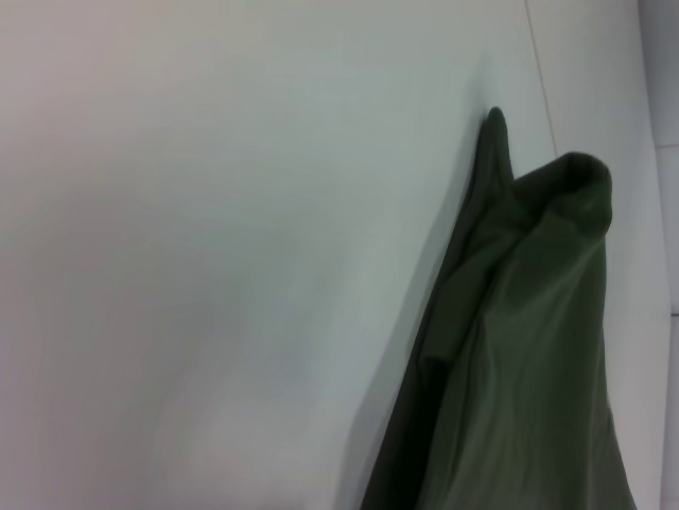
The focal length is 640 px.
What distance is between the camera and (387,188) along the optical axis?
0.236 meters

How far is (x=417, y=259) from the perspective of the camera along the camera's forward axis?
0.257 metres

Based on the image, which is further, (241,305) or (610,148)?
(610,148)

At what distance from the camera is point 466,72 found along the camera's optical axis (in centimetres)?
31.5

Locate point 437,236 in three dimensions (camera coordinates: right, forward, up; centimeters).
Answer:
(4.5, 27.7, 1.0)

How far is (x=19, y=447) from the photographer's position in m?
0.111

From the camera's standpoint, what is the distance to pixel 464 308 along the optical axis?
0.854ft

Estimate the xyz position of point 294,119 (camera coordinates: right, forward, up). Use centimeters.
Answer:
(-1.1, 18.6, 4.0)

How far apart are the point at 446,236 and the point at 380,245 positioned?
0.065m

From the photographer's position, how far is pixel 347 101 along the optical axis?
0.213m

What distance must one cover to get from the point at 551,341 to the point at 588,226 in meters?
0.056

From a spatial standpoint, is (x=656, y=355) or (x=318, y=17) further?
(x=656, y=355)

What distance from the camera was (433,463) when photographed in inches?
8.52

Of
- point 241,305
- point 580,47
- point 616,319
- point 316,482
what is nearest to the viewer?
point 241,305

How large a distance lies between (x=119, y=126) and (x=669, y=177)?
1.132 m

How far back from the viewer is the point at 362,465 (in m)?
0.212

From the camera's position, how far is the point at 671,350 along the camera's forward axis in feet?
3.966

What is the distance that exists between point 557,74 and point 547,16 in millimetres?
43

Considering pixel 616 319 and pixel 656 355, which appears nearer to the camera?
pixel 616 319

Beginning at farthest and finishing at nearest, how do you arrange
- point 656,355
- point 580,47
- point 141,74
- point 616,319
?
point 656,355 → point 616,319 → point 580,47 → point 141,74

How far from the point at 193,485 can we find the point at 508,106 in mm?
298

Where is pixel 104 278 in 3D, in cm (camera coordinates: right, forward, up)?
(-4.4, 12.7, -0.4)
